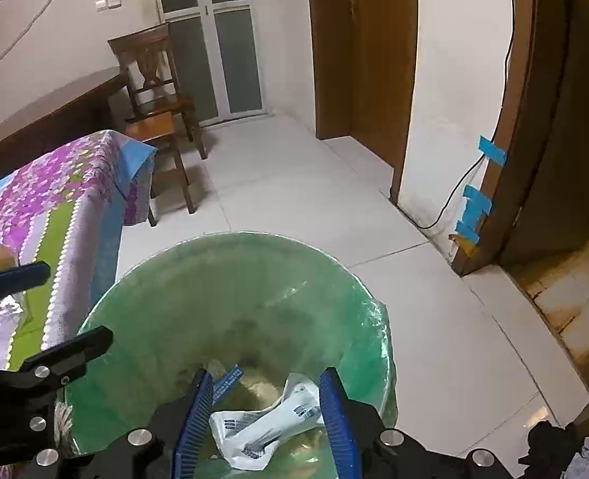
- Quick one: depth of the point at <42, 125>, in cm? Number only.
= 92.8
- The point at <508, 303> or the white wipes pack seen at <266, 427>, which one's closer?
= white wipes pack seen at <266, 427>
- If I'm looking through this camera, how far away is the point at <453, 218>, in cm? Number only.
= 116.9
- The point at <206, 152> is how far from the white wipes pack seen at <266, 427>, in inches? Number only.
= 80.8
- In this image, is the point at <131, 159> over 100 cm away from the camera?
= no
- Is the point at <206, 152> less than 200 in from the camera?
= yes
